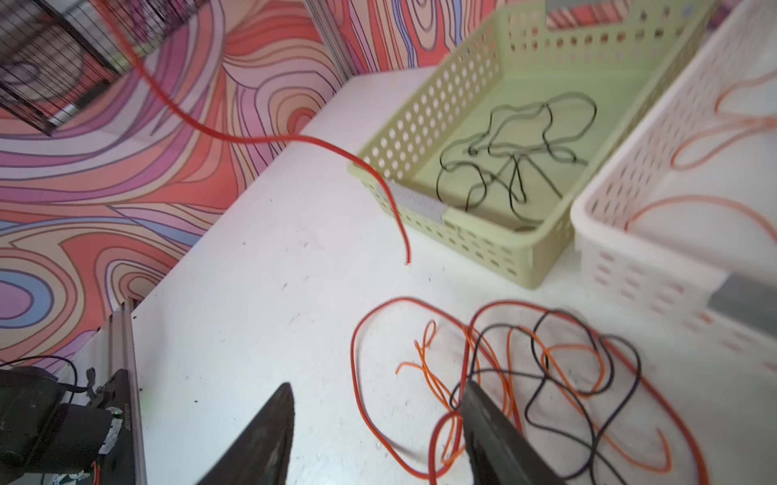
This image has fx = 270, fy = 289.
If each half of the frame held a separate inventory, which half's inventory, left or right, would contain the green basket @ [519, 63]? right
If the green basket @ [519, 63] were knocked straight sideways toward the closer of the photo's left and right edges, which edge would it head for, right or left? right
